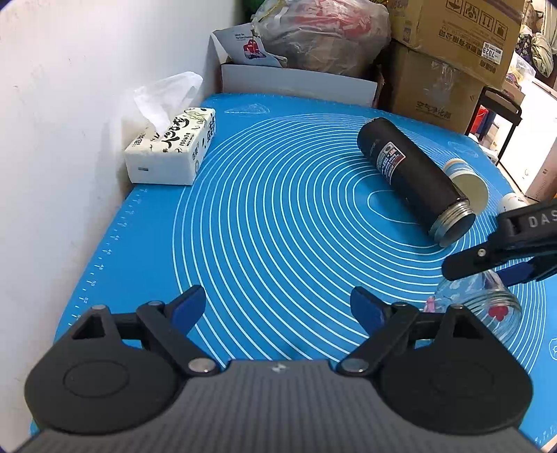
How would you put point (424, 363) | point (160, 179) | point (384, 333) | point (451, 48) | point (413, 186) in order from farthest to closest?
point (451, 48) → point (160, 179) → point (413, 186) → point (384, 333) → point (424, 363)

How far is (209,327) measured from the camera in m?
0.190

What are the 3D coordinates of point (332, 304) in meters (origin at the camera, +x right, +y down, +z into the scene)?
(0.046, 0.066, 0.212)

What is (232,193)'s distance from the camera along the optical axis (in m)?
0.299

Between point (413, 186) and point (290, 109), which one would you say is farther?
point (290, 109)

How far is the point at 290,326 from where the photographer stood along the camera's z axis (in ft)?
0.647

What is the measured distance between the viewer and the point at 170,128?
0.945 feet

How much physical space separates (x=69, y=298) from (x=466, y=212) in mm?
429

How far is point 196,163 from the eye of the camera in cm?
30.7

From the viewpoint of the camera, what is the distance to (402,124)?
1.630 ft

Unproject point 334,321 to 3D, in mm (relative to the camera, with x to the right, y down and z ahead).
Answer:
(46, 78, 202)

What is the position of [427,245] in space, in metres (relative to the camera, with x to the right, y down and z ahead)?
(0.172, 0.021, 0.264)

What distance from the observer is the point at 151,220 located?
262mm

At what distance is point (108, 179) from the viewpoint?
262mm

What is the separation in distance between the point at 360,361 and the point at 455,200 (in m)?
0.242

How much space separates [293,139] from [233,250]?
0.230 metres

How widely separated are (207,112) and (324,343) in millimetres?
330

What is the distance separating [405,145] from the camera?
29.1 cm

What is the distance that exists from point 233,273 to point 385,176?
224mm

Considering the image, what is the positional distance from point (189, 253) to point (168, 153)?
0.390 feet

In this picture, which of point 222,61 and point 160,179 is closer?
point 160,179

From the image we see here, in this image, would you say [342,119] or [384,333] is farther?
[342,119]

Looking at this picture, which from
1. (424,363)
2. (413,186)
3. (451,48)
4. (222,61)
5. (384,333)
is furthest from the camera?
(222,61)
